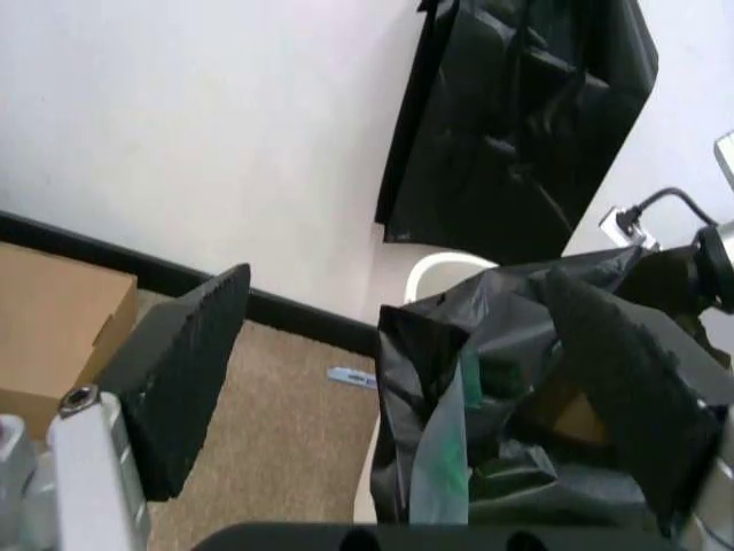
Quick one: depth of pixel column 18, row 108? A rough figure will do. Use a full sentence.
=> From the look of it, pixel column 18, row 108 is 52 centimeters from the camera.
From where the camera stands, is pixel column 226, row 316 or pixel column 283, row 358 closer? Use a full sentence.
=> When pixel column 226, row 316 and pixel column 283, row 358 are compared by distance to the camera, the closer is pixel column 226, row 316.
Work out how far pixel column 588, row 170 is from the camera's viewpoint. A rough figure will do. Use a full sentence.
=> The camera is separated from pixel column 588, row 170 by 51 centimeters.
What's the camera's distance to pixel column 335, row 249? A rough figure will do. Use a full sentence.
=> The estimated depth of pixel column 335, row 249 from the camera is 64 centimeters.
